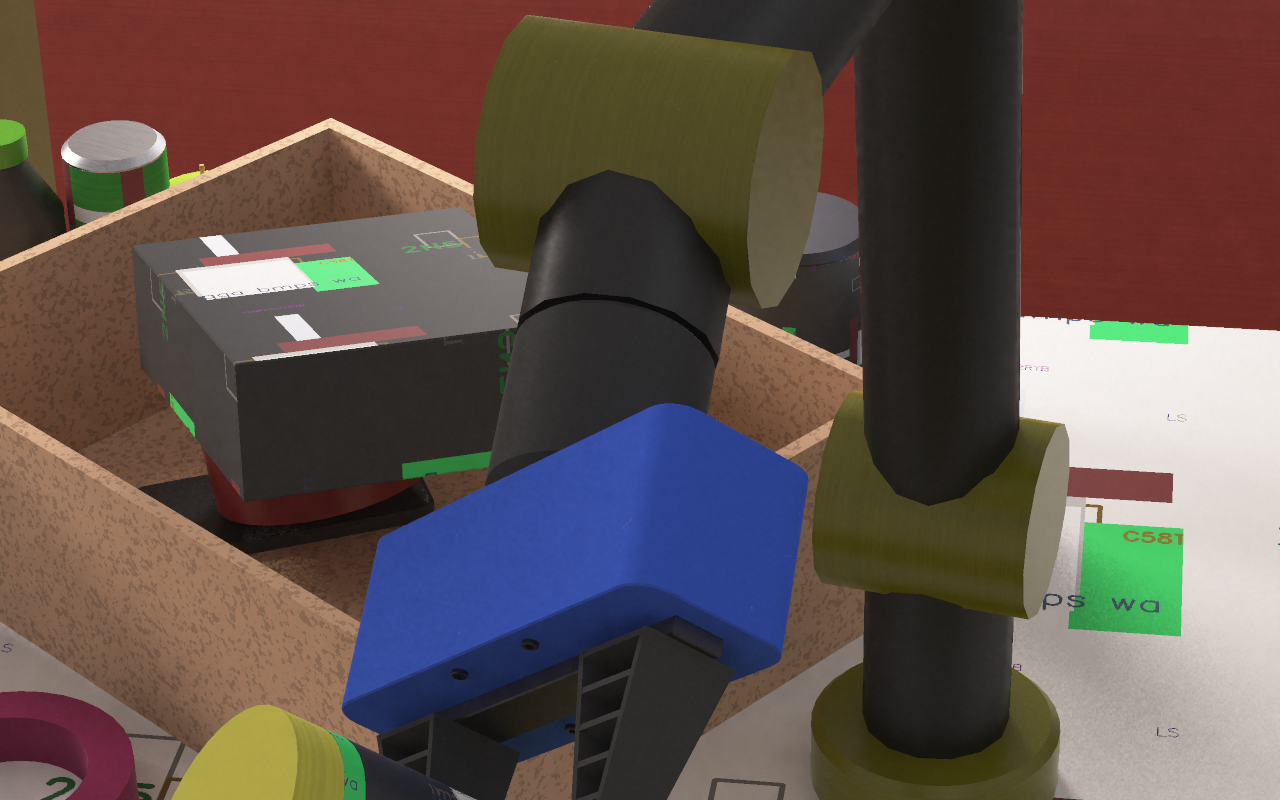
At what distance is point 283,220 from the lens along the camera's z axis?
1.800 m

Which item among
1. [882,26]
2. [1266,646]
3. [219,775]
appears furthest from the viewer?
[1266,646]

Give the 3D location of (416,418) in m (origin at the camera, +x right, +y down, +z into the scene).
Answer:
(-0.097, 0.008, 1.500)

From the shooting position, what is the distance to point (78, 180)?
5.736 ft

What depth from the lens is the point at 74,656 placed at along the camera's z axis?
159.1 cm

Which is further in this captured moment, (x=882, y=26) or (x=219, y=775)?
(x=882, y=26)

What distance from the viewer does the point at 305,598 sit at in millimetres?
1432

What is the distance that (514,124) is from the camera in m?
1.062

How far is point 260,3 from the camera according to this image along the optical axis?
2198 millimetres

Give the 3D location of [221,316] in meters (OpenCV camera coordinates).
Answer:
(-0.185, -0.037, 1.535)

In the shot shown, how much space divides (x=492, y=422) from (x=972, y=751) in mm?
251

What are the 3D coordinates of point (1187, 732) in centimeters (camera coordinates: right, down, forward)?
(24.3, 14.8, 154.1)

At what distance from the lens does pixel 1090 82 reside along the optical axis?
84.35 inches

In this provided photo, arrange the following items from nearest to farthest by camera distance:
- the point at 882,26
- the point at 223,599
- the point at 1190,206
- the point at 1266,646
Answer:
1. the point at 882,26
2. the point at 223,599
3. the point at 1266,646
4. the point at 1190,206

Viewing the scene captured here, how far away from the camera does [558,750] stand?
1.474m

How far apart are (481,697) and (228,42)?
126.4 cm

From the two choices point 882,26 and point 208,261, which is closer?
point 882,26

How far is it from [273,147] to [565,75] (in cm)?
73.8

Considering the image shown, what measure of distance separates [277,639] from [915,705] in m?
0.269

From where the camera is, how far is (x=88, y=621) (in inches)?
61.74

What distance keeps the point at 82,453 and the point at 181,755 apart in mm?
261

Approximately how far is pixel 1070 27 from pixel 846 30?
3.355 feet

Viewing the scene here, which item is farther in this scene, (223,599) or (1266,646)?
(1266,646)
